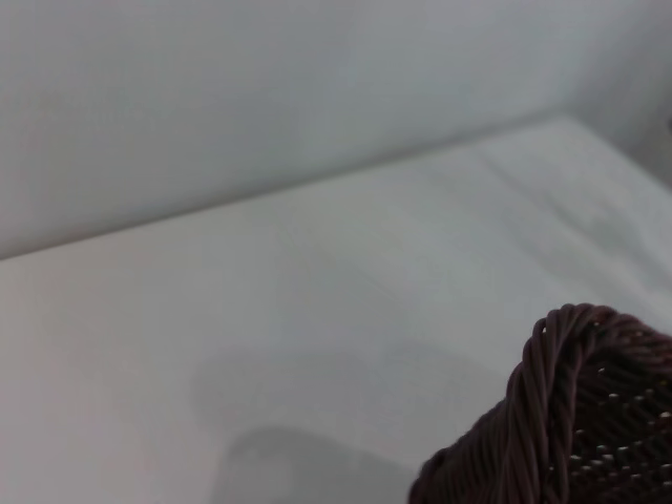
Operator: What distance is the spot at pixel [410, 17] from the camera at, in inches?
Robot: That's 16.8 inches.
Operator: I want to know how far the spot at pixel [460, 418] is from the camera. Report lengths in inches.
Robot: The depth is 15.1 inches.
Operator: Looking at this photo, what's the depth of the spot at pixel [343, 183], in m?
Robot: Estimated at 0.522 meters.
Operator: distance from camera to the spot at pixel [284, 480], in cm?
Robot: The spot at pixel [284, 480] sits about 31.6 centimeters away.
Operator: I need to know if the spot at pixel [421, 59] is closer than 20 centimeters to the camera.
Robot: No
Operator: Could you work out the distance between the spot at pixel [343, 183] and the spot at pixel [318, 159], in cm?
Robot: Straight line: 3.9 centimeters.
